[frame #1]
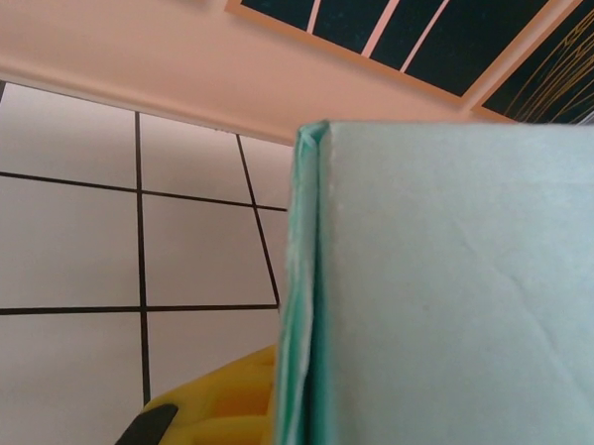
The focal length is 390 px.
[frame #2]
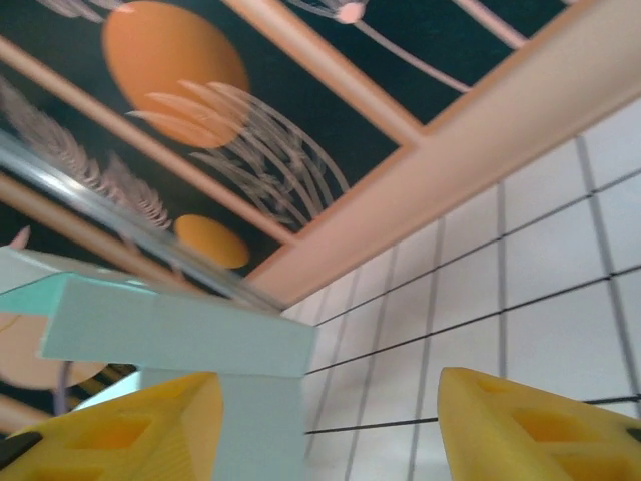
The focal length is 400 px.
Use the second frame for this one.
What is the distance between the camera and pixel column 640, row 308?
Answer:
0.285 m.
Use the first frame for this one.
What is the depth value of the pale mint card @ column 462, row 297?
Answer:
0.068 m.
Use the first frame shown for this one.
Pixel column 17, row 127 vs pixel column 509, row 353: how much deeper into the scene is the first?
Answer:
0.228 m.
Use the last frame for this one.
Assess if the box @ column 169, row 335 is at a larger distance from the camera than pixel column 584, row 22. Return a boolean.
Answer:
False
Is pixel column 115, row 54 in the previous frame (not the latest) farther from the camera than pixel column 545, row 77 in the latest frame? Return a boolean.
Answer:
False
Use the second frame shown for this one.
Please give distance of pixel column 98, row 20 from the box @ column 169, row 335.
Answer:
0.540 m.
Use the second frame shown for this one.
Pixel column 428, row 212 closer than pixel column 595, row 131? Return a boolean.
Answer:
False
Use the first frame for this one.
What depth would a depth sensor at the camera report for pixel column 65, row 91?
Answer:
0.335 m.
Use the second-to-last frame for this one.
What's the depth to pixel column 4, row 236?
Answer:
0.238 m.
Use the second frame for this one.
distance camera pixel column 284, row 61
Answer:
0.514 m.
